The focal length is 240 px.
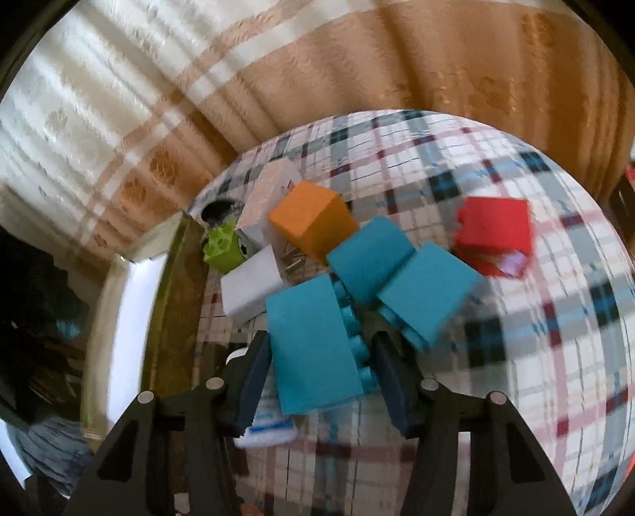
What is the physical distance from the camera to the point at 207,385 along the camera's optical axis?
73 millimetres

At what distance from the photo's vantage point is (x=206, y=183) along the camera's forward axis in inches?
19.49

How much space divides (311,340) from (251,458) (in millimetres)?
105

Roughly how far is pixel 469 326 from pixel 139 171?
0.56 metres

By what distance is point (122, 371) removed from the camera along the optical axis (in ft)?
0.71

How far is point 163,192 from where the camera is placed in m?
0.41

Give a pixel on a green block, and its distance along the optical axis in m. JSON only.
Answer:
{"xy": [222, 250], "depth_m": 0.176}

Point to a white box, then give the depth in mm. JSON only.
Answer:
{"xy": [250, 286], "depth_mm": 164}

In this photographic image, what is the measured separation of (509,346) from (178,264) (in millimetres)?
255

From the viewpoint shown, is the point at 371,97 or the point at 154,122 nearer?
the point at 371,97

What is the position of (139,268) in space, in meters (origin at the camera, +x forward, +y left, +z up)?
(0.303, 0.281, 0.008)

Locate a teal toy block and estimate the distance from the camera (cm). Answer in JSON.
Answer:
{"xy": [310, 349], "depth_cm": 10.5}

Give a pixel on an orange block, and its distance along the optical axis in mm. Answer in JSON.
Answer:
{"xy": [314, 222], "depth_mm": 141}

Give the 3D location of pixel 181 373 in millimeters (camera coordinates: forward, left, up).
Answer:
(172, 119, -86)

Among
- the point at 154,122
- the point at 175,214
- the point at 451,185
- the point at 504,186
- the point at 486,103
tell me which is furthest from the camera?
the point at 154,122

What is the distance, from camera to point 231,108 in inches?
11.73

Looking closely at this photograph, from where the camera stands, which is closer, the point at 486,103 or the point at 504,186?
the point at 504,186

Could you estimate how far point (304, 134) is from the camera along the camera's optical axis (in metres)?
0.27

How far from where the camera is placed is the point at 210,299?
0.22 metres

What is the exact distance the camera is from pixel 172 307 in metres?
0.18

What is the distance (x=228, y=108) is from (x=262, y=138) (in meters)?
0.08

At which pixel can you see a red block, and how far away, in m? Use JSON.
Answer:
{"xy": [496, 226], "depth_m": 0.093}
